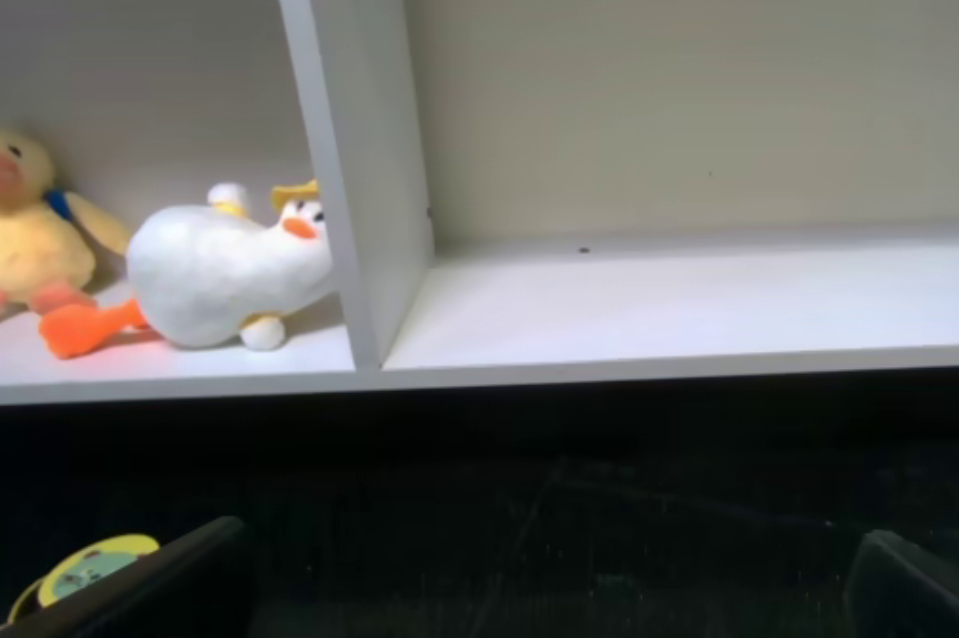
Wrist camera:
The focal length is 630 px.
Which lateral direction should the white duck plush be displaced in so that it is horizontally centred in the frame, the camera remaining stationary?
Right.
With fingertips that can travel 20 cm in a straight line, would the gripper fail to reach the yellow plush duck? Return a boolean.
True
